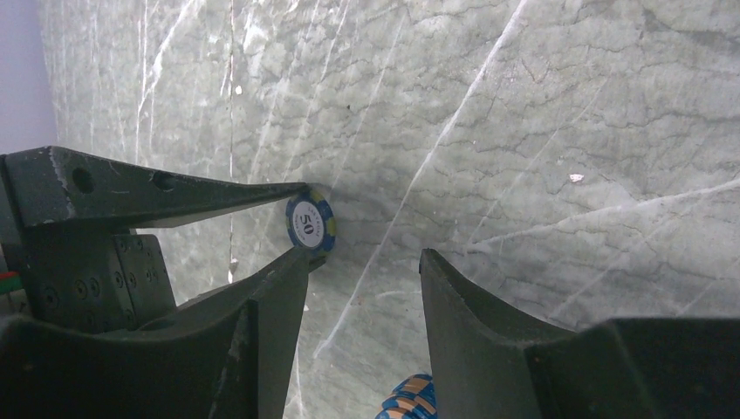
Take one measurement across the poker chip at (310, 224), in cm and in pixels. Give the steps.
Actual size ≈ 3.7 cm
Edges: (302, 194), (320, 257)
Apparent size = √((320 − 302)² + (257 − 194)²) = 66 px
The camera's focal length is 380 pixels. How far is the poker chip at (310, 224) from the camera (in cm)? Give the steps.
Depth = focal length × actual size / apparent size = 380 × 3.7 / 66 = 21.3 cm
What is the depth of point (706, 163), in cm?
10.2
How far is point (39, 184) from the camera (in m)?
0.10
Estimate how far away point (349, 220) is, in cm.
19.6
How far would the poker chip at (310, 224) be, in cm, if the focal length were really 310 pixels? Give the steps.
Depth = focal length × actual size / apparent size = 310 × 3.7 / 66 = 17.4 cm
